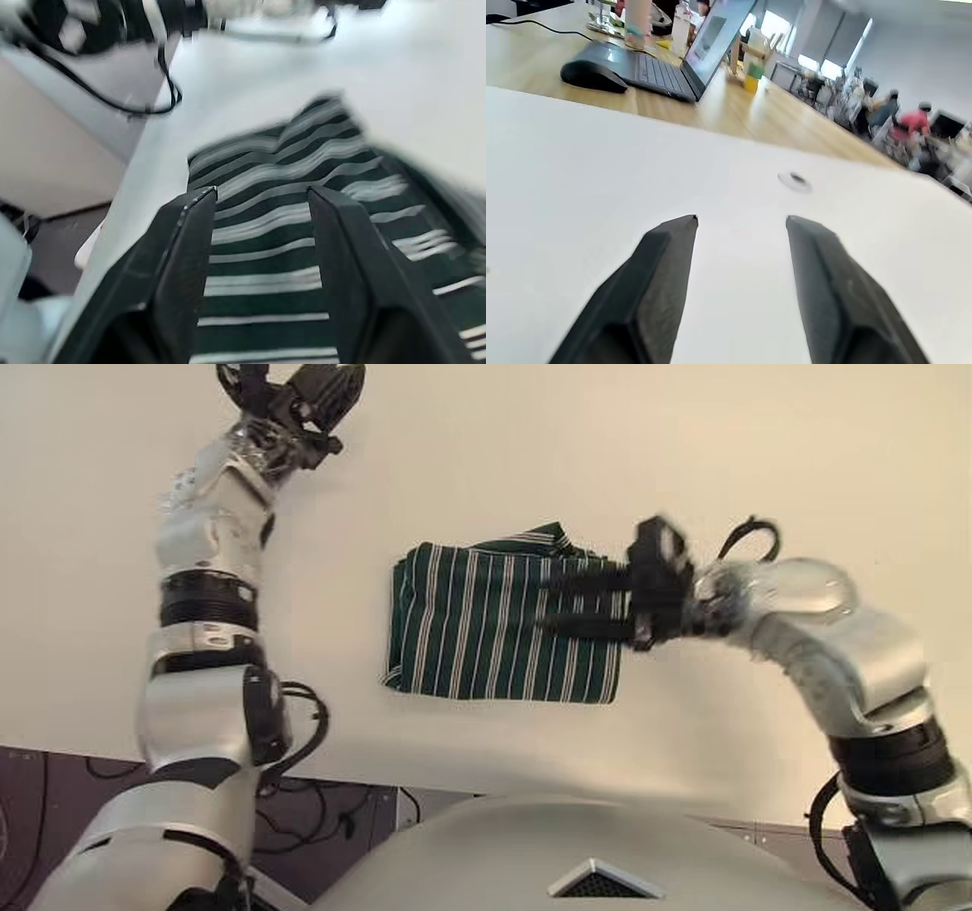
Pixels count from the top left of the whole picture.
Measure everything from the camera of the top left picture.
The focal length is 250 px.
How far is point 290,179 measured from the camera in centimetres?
19.9

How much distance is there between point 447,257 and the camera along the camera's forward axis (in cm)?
12.6

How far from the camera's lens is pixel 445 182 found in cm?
15.3

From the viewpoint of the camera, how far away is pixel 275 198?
190 mm

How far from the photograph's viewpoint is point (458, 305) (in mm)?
111

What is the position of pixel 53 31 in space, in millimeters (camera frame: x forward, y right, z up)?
(213, -154, 122)

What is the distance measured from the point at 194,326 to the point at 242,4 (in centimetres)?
27.9

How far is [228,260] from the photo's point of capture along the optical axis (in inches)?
6.70

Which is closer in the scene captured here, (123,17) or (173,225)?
(173,225)

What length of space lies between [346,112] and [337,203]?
0.183 m

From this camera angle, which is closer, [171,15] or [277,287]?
[277,287]

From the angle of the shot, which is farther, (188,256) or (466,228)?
(466,228)

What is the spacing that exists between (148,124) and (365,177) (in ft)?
0.987

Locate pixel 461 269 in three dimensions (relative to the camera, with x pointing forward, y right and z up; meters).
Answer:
(0.120, 0.110, -0.044)

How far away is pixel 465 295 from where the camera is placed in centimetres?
11.3

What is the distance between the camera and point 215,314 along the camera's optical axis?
0.486 feet
